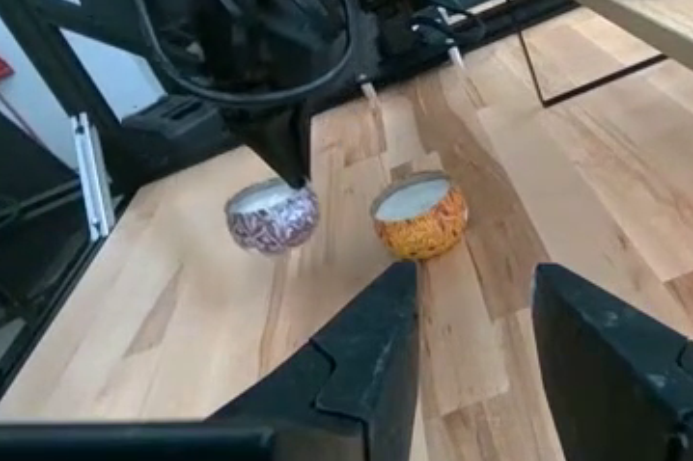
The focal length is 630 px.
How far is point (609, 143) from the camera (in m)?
0.449
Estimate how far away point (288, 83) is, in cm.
34.9
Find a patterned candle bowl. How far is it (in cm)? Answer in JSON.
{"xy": [271, 209], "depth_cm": 42.6}
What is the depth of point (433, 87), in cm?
67.9
